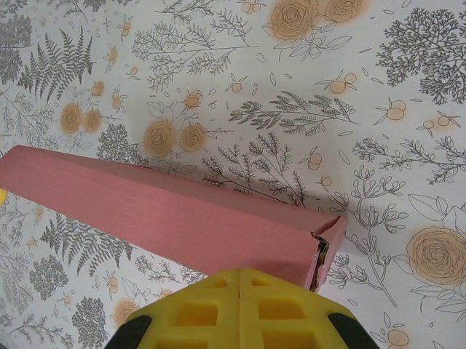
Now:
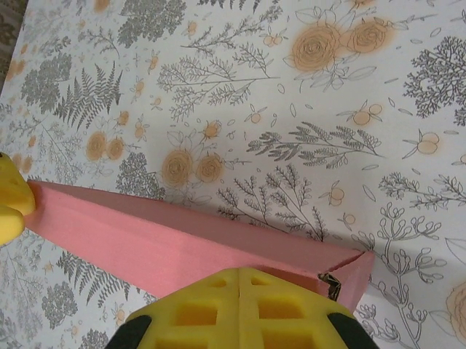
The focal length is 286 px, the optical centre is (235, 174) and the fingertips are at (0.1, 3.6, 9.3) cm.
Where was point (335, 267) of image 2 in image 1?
[321, 229]
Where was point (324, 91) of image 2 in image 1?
[302, 60]
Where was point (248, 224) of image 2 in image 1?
[233, 190]
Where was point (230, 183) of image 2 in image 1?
[214, 152]
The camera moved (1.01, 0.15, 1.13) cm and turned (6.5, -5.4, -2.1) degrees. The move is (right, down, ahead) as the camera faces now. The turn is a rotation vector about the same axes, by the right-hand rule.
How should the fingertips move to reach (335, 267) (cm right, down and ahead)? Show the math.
Same point in image 1: (321, 229)
Lens distortion: small
Without the rotation = (321, 229) rotated by (-6.5, 5.4, 2.1) degrees = (352, 270)
Shift in x = 352 − 335 = 17 px
Pixels from centre = 352 − 235 = 117 px
Depth = (focal length × move right − pixels from centre × move ahead) / shift = (286 × 1.01 − 117 × 1.13) / 17 = (288.86 − 132.21) / 17 = 156.65 / 17 = 9.2 cm
Right of the camera = (x − centre x) × depth / focal length = (335 − 235) × 9.2 / 286 = 3.2 cm
Down from the camera = (y − centre y) × depth / focal length = (267 − 174) × 9.2 / 286 = 3.0 cm
Offset = (right, down, depth) − fingertips = (3.2, 3.0, 9.2) − (0.1, 3.6, 9.3) = (3.1, -0.6, -0.1) cm
Is that point where the fingertips would close? maybe
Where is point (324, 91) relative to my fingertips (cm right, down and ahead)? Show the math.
Same point in image 1: (302, 60)
Lens distortion: small
Without the rotation = (302, 60) rotated by (-6.5, 5.4, 2.1) degrees = (332, 97)
Shift in x = 332 − 324 = 8 px, too small to triangulate
Estimated depth ≈ 23.2 cm
Right of the camera = (x − centre x) × depth / focal length = (324 − 235) × 23.2 / 286 = 7.2 cm
Down from the camera = (y − centre y) × depth / focal length = (91 − 174) × 23.2 / 286 = -6.7 cm
Offset = (right, down, depth) − fingertips = (7.2, -6.7, 23.2) − (0.1, 3.6, 9.3) = (7.1, -10.3, 13.9) cm
Is that point where the fingertips would close? no
